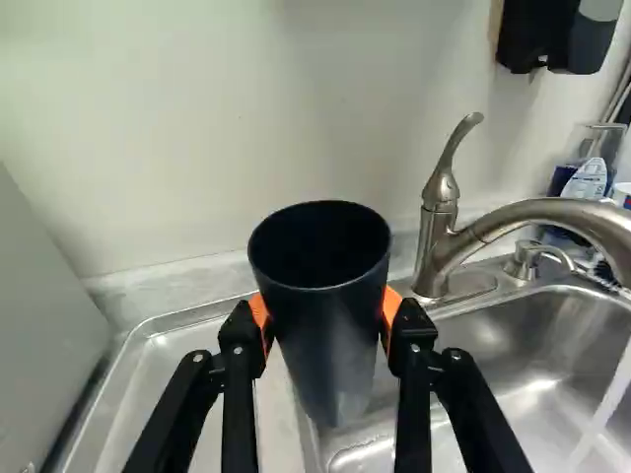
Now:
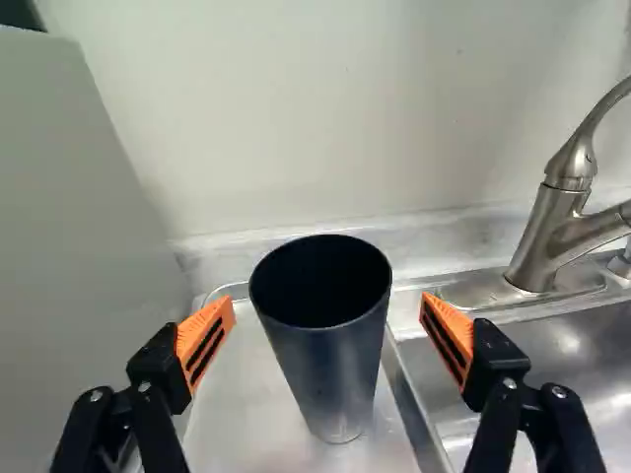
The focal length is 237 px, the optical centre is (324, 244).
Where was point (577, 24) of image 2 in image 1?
[445, 68]
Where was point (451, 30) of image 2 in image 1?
[333, 81]
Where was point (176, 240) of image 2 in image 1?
[96, 278]
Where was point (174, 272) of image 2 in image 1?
[87, 311]
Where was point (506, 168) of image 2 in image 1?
[406, 190]
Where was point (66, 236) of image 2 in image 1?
out of view
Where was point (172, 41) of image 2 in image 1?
[72, 97]
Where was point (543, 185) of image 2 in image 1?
[423, 208]
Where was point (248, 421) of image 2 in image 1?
hidden
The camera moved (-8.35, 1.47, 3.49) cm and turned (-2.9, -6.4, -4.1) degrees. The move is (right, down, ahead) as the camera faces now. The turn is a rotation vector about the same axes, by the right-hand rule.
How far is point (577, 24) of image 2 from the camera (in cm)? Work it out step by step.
Match in image 1: (445, 68)
Lens distortion: too large to triangulate
Depth: about 27.3 cm
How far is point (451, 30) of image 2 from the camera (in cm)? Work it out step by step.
Match in image 1: (333, 81)
Lens distortion: small
With the camera's turn undone = (333, 81) rotated by (2.9, 6.4, 4.1) degrees = (373, 62)
Disparity in x = 373 - 451 = -78 px
Pixels from centre = 373 - 324 = 49 px
Depth = (focal length * move right - pixels from centre * move ahead) / disparity = (237 * (-8.35) - 49 * 3.49) / (-78) = (-1978.95 - 171.01) / (-78) = -2149.96 / (-78) = 27.6 cm
